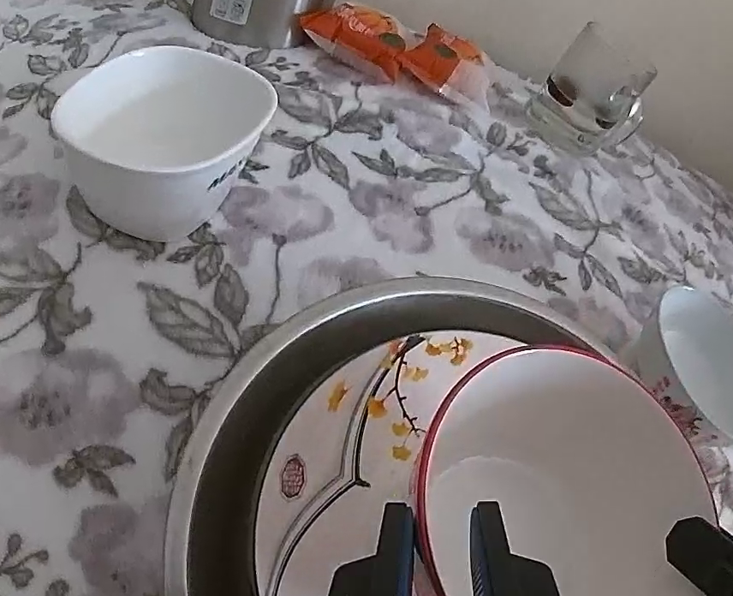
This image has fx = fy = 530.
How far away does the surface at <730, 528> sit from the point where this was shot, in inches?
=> 11
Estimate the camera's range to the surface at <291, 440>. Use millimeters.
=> 172
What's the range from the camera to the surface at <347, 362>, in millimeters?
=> 191
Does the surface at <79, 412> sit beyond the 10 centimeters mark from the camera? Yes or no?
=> Yes
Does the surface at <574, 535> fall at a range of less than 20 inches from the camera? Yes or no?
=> Yes
